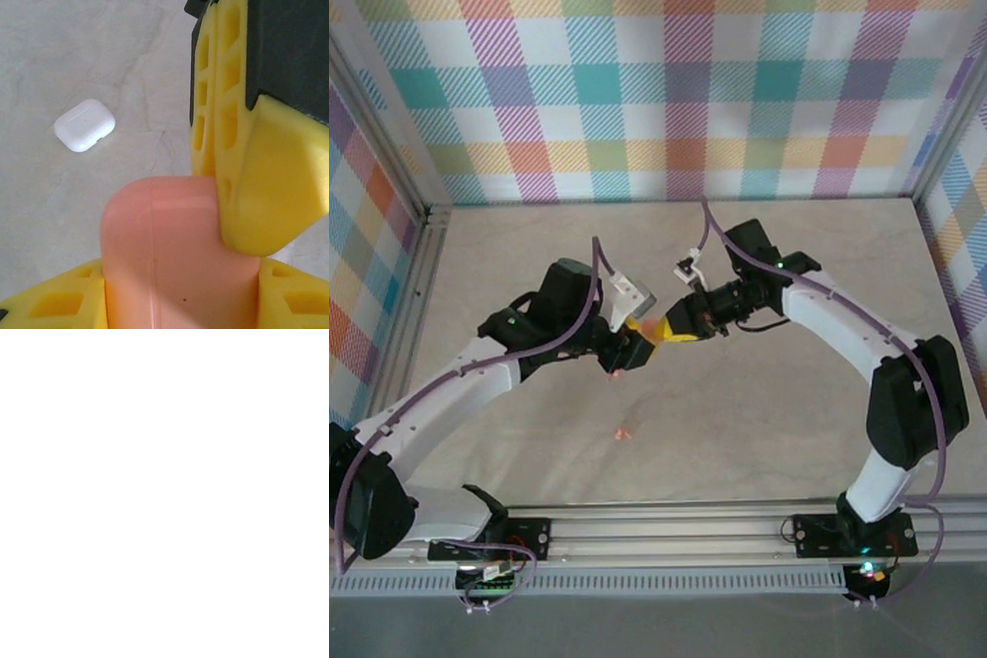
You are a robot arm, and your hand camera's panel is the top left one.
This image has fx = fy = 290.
The distance from the camera to the bench at pixel (x=10, y=212) is 278 millimeters.
In camera coordinates, the white case at pixel (x=84, y=124) has a depth of 301 millimeters.
Looking through the camera, the spot at (x=237, y=14) is about 66 millimeters away.
The actual distance between the white case at pixel (x=84, y=124) and the spot at (x=237, y=14) is close to 255 millimeters.
Between the spot at (x=311, y=176) and the bench at pixel (x=10, y=212), the distance is 284 millimeters.
